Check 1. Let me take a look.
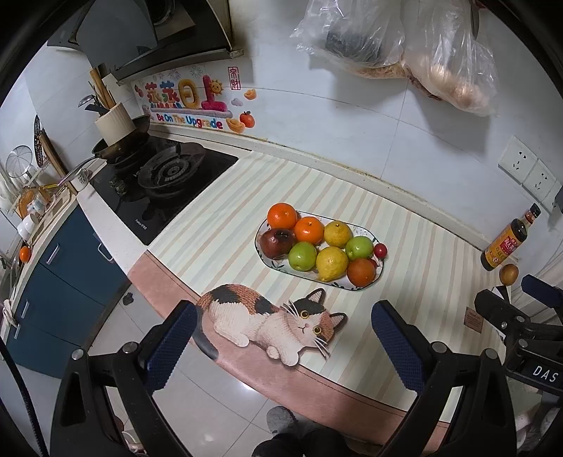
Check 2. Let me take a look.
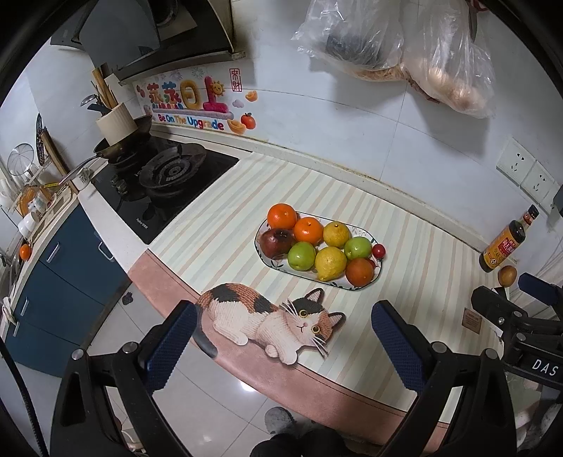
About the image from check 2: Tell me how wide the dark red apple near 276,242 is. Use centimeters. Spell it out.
Seven centimetres.

